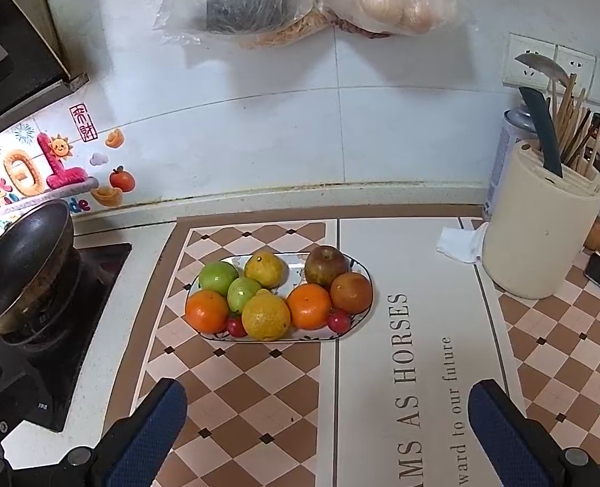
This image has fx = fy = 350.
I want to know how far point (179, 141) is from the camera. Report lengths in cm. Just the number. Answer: 59.9
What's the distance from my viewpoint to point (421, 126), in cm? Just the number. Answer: 54.5
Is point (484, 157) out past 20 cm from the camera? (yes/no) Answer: Yes
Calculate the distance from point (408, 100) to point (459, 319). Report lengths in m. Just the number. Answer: 0.354
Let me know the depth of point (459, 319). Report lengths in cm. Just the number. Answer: 46.0
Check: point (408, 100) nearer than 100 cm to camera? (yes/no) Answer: Yes
